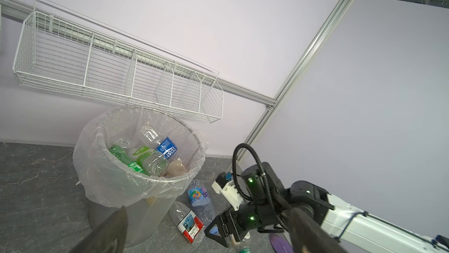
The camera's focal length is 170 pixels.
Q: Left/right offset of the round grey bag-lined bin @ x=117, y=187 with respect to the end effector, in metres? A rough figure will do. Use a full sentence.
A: The left/right gap between the gripper fingers and the round grey bag-lined bin @ x=117, y=187 measures 0.16 m to the left.
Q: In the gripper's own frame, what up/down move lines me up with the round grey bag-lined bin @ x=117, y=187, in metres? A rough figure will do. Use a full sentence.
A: For the arm to point straight at the round grey bag-lined bin @ x=117, y=187, its up/down shift in gripper coordinates is 0.16 m down.
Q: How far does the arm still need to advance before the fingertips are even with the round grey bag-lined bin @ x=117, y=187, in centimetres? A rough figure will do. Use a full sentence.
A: The remaining forward travel before the fingers are even with the round grey bag-lined bin @ x=117, y=187 is 17 cm.
